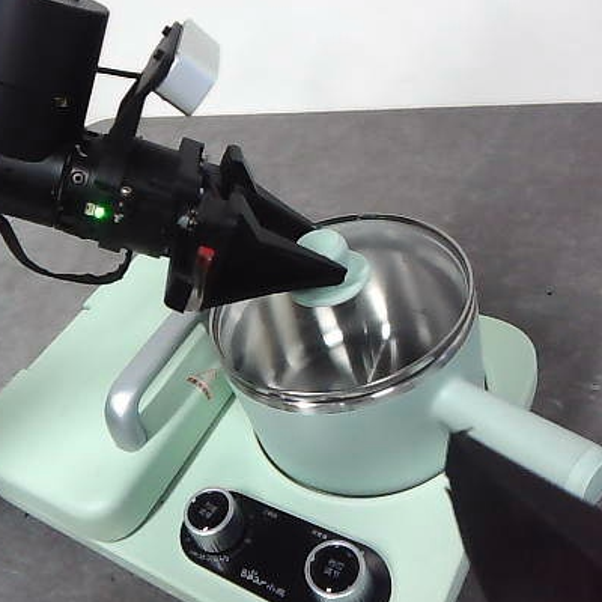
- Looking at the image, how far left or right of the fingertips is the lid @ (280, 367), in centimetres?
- Right 4.2 cm.
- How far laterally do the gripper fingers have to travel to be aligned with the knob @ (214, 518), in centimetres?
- Right 0.3 cm.
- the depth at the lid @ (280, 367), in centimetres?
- ~39.6 cm.
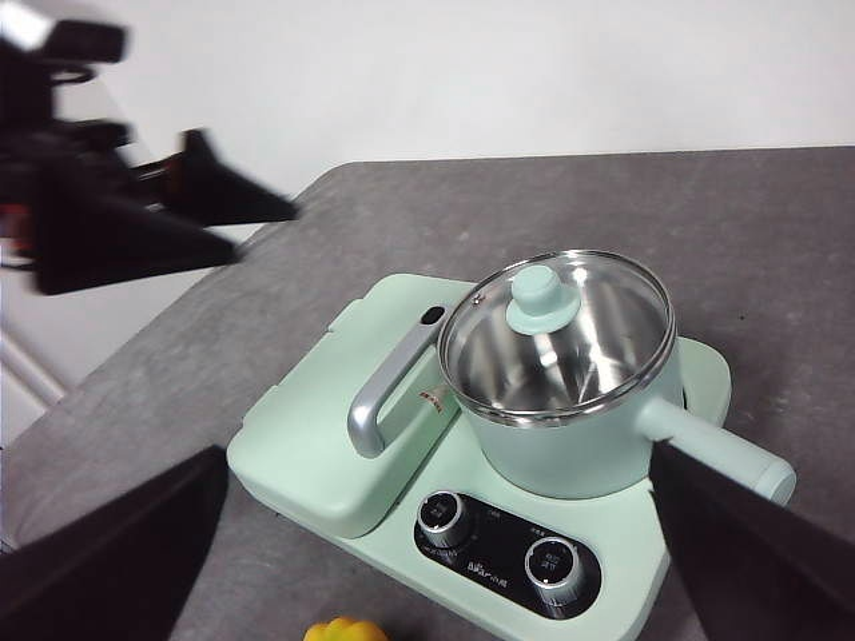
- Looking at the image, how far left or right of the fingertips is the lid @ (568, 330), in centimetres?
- Right 8.2 cm.
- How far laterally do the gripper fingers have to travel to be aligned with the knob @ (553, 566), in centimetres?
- Right 6.7 cm.
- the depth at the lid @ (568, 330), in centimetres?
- ~37.9 cm.
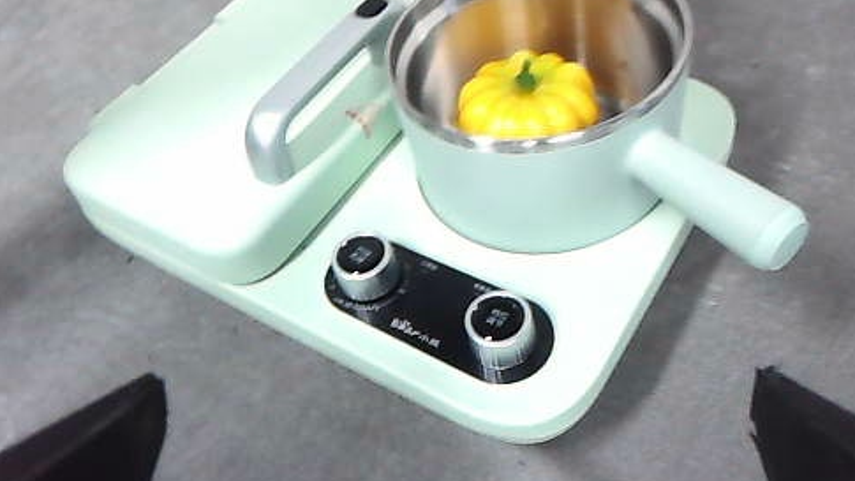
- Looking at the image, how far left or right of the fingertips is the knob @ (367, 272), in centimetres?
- Left 4.7 cm.
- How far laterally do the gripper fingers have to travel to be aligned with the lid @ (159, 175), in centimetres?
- Left 17.3 cm.
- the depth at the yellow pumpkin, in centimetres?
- ~43.4 cm.
